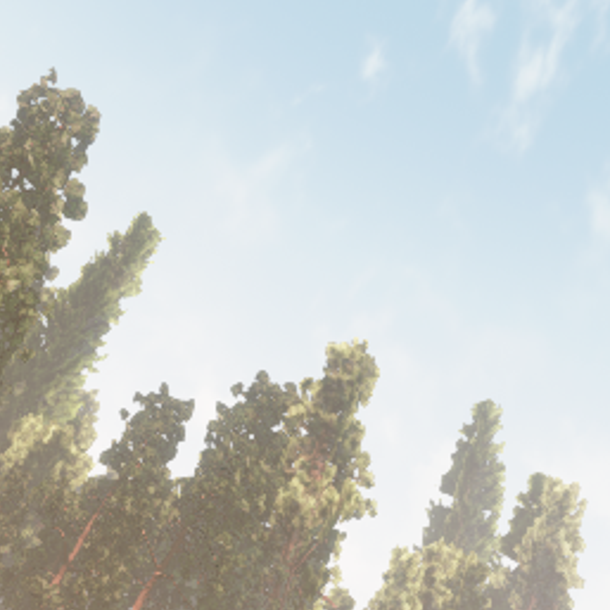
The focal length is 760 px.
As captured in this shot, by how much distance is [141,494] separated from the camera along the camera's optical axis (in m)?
83.1

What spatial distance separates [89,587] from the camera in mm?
74993

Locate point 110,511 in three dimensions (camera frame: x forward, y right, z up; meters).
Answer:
(79.94, -19.18, -18.92)

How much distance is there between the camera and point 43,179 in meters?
72.8

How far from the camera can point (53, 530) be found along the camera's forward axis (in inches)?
3358

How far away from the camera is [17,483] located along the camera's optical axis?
81.0 metres

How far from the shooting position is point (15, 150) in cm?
7084

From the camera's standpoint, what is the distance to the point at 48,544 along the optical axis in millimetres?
84241

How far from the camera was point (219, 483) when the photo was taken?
83.3 m

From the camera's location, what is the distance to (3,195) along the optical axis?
69890mm
